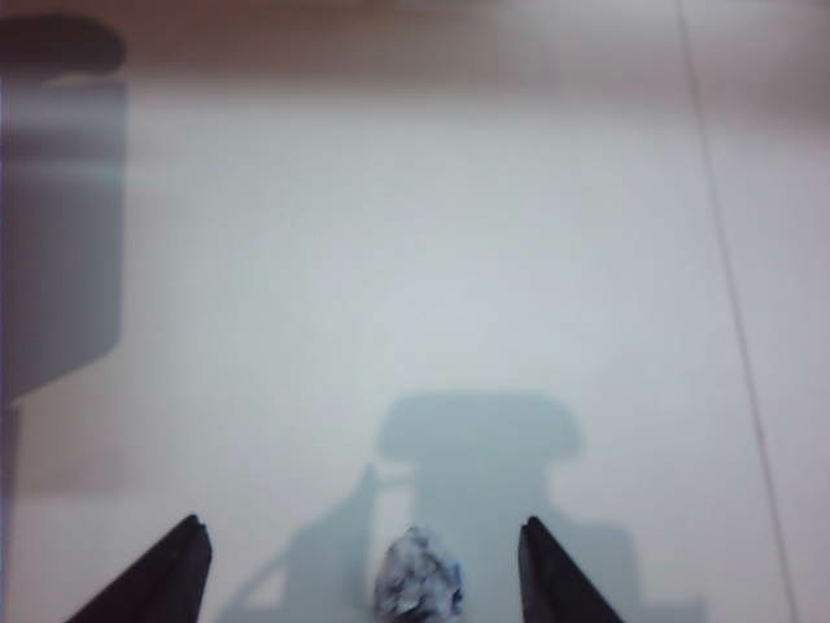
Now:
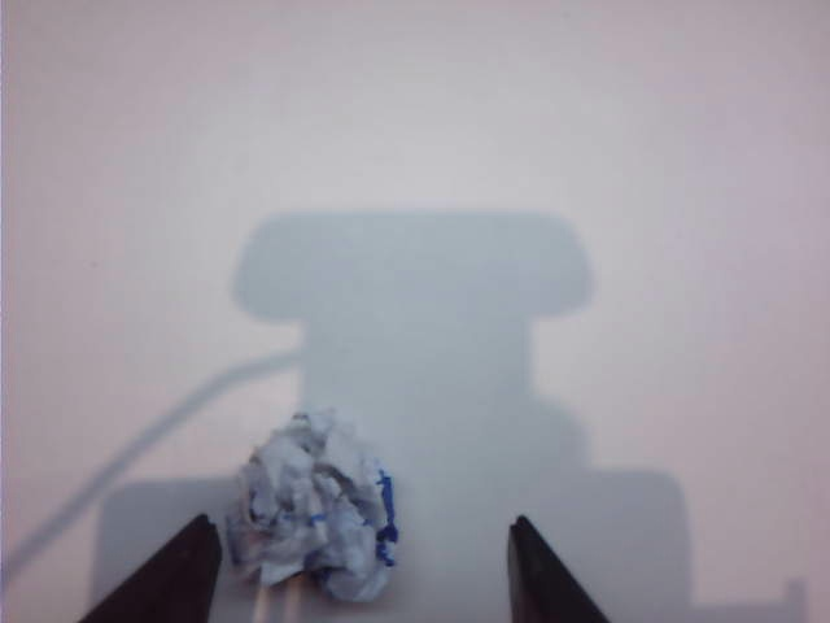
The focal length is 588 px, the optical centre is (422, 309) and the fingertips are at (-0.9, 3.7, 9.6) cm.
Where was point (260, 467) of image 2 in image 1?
[395, 552]
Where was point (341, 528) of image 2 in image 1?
[435, 588]
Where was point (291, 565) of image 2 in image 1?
[412, 602]
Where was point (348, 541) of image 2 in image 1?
[438, 596]
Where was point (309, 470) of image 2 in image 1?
[420, 555]
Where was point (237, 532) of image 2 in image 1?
[382, 589]
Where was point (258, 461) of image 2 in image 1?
[394, 549]
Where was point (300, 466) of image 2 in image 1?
[415, 553]
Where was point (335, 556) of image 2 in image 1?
[431, 603]
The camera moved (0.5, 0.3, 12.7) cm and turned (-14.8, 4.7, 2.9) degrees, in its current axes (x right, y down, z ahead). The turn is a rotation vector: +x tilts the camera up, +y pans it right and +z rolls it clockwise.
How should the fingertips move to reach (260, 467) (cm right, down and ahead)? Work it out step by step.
Match in image 1: (395, 552)
Lens distortion: small
Corrected for the turn = (395, 552) rotated by (14.8, -4.7, -2.9) degrees = (358, 391)
Disparity in x = 358 - 260 = 98 px
Pixels from centre = 358 - 422 = -64 px
Depth = (focal length · move right - pixels from centre · move ahead) / disparity = (588 · 0.5 - (-64) · 12.7) / 98 = (294 - (-812.8)) / 98 = 1106.8 / 98 = 11.3 cm
Right of the camera = (x - centre x) · depth / focal length = (260 - 422) · 11.3 / 588 = -3.1 cm
Down from the camera = (y - centre y) · depth / focal length = (467 - 309) · 11.3 / 588 = 3.0 cm
From the fingertips = (right, down, depth) - fingertips = (-3.1, 3.0, 11.3) - (-0.9, 3.7, 9.6) = (-2.2, -0.7, 1.7) cm
Between the fingers? no
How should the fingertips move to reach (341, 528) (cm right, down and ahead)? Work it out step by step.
Match in image 1: (435, 588)
Lens distortion: small
Corrected for the turn = (435, 588) rotated by (14.8, -4.7, -2.9) degrees = (397, 419)
Disparity in y = 419 - 528 = -109 px
Pixels from centre = 419 - 309 = 110 px
Depth = (focal length · move down - pixels from centre · move ahead) / disparity = (588 · 0.3 - 110 · 12.7) / (-109) = (176.4 - 1397) / (-109) = -1220.6 / (-109) = 11.2 cm
Right of the camera = (x - centre x) · depth / focal length = (341 - 422) · 11.2 / 588 = -1.5 cm
Down from the camera = (y - centre y) · depth / focal length = (528 - 309) · 11.2 / 588 = 4.2 cm
From the fingertips = (right, down, depth) - fingertips = (-1.5, 4.2, 11.2) - (-0.9, 3.7, 9.6) = (-0.6, 0.5, 1.6) cm
Between the fingers? maybe
